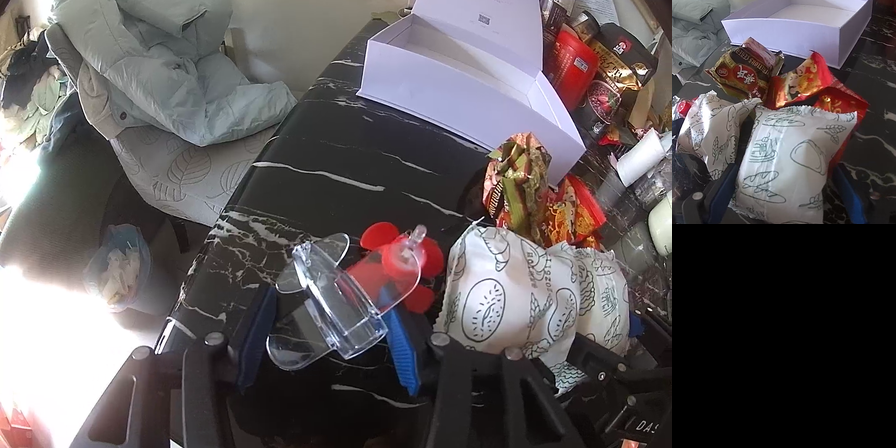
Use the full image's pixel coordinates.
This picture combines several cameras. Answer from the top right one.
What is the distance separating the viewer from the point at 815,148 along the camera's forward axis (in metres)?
0.085

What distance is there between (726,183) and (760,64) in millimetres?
117

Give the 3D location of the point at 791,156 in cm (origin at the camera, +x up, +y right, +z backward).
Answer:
(-2.5, 0.4, -8.4)

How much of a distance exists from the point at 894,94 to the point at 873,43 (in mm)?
111

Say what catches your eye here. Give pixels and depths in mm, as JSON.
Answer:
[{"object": "brown cereal packet", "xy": [743, 72], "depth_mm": 142}, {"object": "white bread-print packet", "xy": [787, 163], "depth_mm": 83}]

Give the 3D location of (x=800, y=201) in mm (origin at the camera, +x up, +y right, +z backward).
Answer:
(-50, 9, -74)

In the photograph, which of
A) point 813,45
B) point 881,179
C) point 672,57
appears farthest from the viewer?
point 672,57

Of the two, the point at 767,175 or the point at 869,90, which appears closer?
the point at 767,175

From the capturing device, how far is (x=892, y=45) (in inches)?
7.55

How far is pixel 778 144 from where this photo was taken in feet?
0.301

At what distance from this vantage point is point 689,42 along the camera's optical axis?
0.538 metres

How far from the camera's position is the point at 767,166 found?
87 mm

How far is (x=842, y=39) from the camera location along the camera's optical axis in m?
0.147

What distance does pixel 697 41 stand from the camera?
57.1 cm

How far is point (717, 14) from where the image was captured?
647mm

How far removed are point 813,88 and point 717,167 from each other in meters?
0.104

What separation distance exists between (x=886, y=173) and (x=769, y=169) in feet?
0.341

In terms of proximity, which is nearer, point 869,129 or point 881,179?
point 881,179
